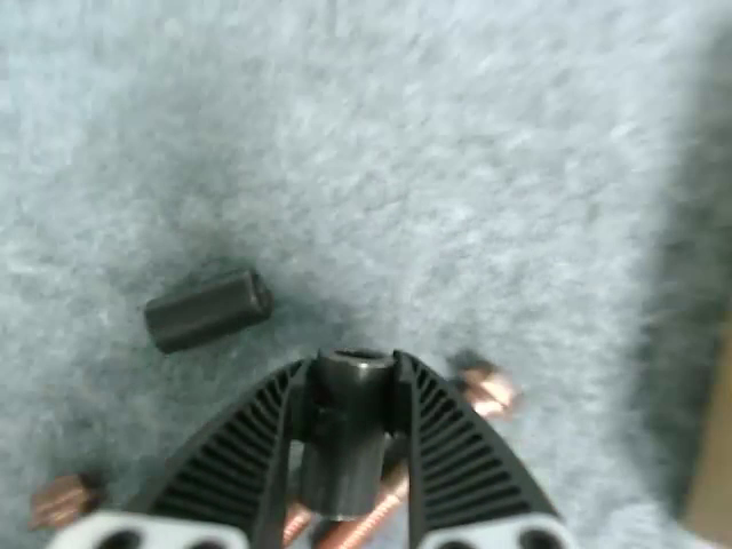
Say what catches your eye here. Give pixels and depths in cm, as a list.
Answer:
- black sleeve [344, 439]: 11.7 cm

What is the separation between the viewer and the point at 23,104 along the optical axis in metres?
0.189

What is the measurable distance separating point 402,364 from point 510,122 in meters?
0.096

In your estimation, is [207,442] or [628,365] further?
[628,365]

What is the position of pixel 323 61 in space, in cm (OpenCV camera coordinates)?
(-2.0, -7.6, 18.4)

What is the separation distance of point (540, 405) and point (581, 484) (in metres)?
0.023

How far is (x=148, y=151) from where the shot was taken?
0.181m

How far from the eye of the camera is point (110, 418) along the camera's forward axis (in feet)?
0.520

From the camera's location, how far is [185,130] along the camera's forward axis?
0.596ft

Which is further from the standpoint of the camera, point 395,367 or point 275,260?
point 275,260

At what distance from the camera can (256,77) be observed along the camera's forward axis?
0.185 metres

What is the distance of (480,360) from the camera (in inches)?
6.11

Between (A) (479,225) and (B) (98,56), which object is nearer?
(A) (479,225)

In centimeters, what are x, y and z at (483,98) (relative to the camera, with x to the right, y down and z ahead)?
(3.5, -6.0, 17.6)

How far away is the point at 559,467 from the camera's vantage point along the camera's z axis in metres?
0.146

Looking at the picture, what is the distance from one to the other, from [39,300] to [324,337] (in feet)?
0.314

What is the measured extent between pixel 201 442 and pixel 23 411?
0.350ft

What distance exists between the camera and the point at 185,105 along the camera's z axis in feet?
0.604
